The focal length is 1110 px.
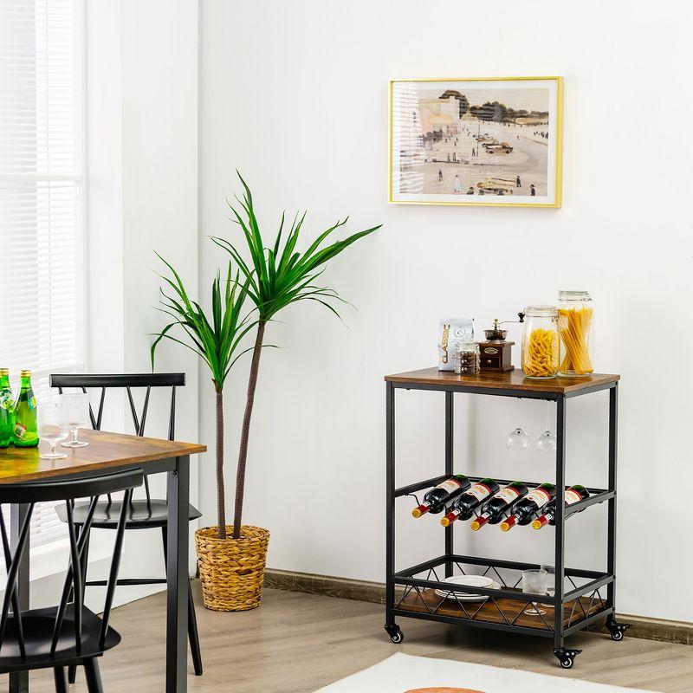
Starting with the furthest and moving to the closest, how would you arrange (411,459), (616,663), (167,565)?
(411,459) → (616,663) → (167,565)

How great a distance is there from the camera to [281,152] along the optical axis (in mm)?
4559

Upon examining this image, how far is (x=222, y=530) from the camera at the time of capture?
14.3ft

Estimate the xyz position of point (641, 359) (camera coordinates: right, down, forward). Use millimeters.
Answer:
(1059, 48, 3973)

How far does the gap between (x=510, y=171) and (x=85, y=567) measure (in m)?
2.09

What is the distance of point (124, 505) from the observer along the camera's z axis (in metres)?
2.59

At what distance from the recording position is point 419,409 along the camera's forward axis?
14.3 ft

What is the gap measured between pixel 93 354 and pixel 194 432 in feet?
1.99

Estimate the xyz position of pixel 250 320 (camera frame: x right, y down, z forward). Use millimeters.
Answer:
(-405, -112, 4684)

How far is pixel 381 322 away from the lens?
4402 mm

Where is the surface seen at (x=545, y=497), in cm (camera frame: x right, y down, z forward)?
(68, 51, 377)

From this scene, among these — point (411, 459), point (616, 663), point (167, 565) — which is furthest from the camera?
point (411, 459)

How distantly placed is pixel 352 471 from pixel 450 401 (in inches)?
22.8

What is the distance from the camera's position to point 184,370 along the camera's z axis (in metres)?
4.64

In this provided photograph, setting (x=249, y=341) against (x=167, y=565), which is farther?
(x=249, y=341)

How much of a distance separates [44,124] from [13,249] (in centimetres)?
50

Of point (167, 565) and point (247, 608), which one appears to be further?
point (247, 608)

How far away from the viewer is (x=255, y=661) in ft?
12.3

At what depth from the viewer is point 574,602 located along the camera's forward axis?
393cm

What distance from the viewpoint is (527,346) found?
3.78m

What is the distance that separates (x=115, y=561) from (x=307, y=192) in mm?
2265

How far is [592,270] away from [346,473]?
129 cm
